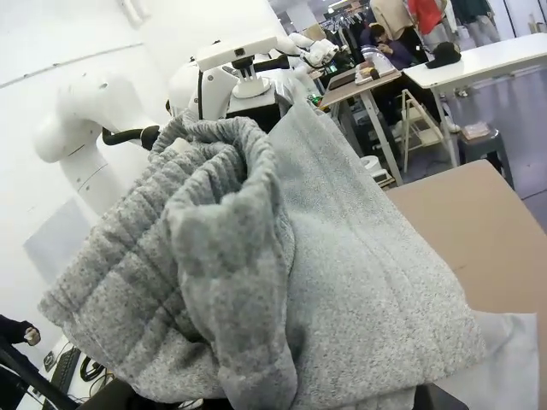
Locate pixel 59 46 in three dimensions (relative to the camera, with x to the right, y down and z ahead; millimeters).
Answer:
(-2632, -2057, 2732)

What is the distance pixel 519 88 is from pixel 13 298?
5.567m

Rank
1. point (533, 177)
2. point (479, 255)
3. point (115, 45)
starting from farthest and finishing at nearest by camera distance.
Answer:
point (115, 45)
point (533, 177)
point (479, 255)

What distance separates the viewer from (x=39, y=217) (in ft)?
7.682

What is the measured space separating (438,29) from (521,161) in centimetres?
211.2

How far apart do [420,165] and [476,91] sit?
1.915 m

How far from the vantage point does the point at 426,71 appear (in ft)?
4.985

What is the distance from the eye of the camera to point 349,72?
2657 millimetres

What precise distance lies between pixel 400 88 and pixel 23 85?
3.999 metres

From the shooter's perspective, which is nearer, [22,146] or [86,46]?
[22,146]

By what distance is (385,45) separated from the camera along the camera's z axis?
319.3 centimetres

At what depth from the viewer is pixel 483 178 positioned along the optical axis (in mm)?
570

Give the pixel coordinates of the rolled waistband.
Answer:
[214,248]

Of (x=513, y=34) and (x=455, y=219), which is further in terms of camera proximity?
(x=513, y=34)

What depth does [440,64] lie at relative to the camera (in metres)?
1.474

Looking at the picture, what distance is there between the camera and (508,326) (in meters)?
0.307

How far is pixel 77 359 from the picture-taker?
932mm

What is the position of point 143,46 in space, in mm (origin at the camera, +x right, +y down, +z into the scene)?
(-2119, -2715, 4190)
